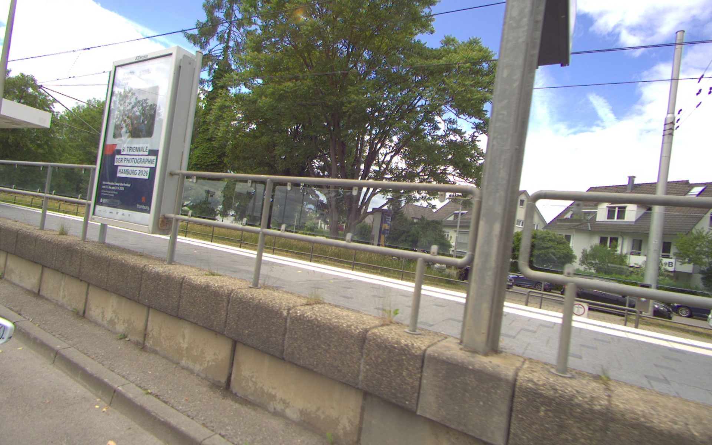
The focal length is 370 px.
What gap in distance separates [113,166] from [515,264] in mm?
4276

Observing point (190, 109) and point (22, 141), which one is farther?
point (22, 141)

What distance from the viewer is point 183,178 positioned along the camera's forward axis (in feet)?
11.9

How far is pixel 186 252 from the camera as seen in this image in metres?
5.05

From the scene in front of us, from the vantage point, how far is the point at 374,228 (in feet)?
91.4

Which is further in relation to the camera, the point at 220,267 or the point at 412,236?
the point at 412,236

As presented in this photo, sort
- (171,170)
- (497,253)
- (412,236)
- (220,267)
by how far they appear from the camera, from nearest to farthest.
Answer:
(497,253) < (171,170) < (220,267) < (412,236)

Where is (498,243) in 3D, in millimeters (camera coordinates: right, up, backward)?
(780, -58, -2019)

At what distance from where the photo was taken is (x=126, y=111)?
4.12 metres

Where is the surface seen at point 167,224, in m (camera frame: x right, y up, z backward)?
(-1.92, 0.07, -3.69)

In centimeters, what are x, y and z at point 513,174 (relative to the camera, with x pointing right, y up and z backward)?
(86, 31, -201)

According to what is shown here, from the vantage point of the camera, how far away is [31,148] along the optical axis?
1677 inches

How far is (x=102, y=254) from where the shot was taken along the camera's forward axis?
381 cm

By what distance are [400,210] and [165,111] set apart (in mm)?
63777

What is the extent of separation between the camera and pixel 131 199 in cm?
391

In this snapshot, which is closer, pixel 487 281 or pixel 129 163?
pixel 487 281

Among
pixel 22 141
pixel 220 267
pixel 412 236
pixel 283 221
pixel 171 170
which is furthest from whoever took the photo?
pixel 22 141

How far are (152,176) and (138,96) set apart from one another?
0.97 m

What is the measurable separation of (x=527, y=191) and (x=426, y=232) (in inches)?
681

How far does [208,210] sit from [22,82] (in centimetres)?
2994

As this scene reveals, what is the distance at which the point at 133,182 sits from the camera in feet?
12.9

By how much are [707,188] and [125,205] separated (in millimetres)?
44454

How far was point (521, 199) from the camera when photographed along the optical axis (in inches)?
81.4
